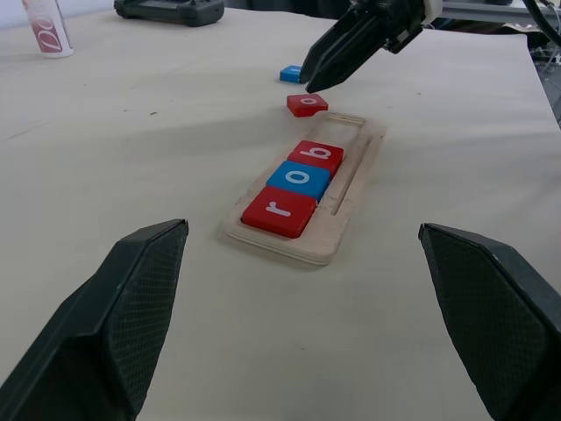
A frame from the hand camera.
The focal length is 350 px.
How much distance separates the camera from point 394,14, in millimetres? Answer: Around 246 mm
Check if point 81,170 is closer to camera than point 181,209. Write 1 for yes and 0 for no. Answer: 0
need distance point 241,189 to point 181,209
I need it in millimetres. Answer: Around 42 mm
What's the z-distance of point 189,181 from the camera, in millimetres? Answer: Around 233 mm
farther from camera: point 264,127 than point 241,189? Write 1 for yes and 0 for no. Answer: 1
